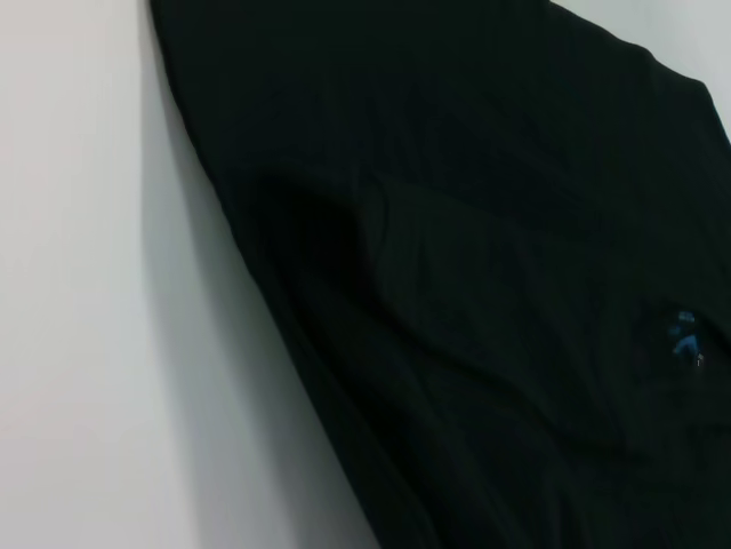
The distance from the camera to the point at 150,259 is 223 mm.
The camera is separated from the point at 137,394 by 201 mm.
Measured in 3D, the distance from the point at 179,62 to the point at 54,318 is 120 mm.
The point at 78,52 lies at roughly 243 mm from the camera.
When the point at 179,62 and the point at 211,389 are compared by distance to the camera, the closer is the point at 211,389.
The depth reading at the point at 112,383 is 198 mm.
